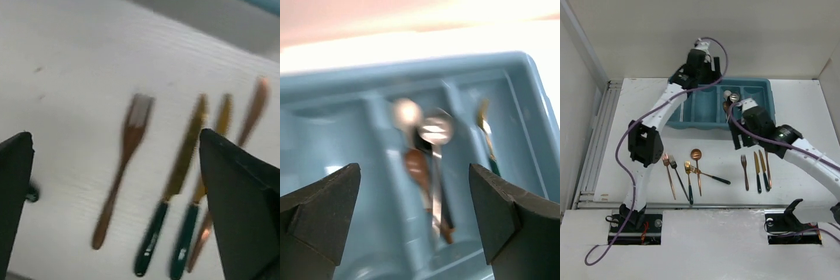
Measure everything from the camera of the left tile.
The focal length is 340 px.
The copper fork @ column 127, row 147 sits 0.186 meters from the gripper's fingertips.
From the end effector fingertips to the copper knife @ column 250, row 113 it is 0.225 meters.
